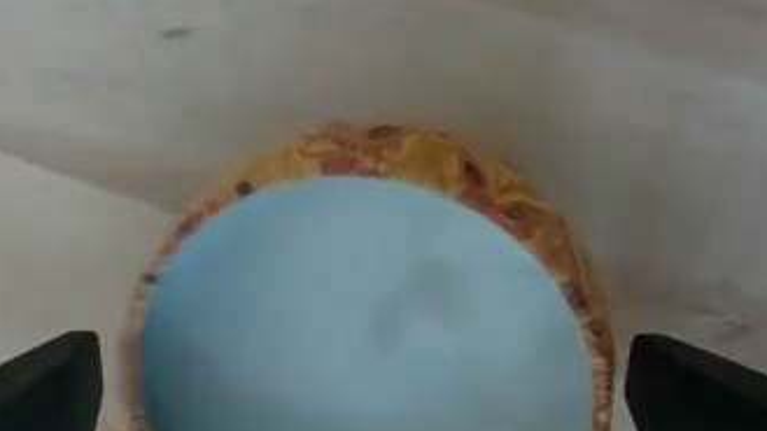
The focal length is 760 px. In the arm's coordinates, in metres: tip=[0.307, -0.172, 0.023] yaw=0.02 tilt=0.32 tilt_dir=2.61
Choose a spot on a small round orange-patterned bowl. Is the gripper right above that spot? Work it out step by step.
Small round orange-patterned bowl: at (318, 404)
Where the gripper would land: (370, 366)
Error right in the picture ≈ -0.007 m
Error up in the picture ≈ -0.006 m
Picture right, in the arm's axes = (cos(yaw), sin(yaw)) = (cos(0.02), sin(0.02)) = (1.000, 0.020)
Picture up, in the arm's axes = (-sin(yaw), cos(yaw)) = (-0.020, 1.000)
Move = error right × picture right + error up × picture up = -0.007 × (1.000, 0.020) + (-0.006) × (-0.020, 1.000) = (-0.007, -0.006) m
Goal = tip + move = (0.307, -0.172) + (-0.007, -0.006) = (0.300, -0.178) m
Length of the move = √((-0.007)² + (-0.006)²) = 0.009 m
Lined up (within 0.02 m)? 0.009 < 0.02, so yes
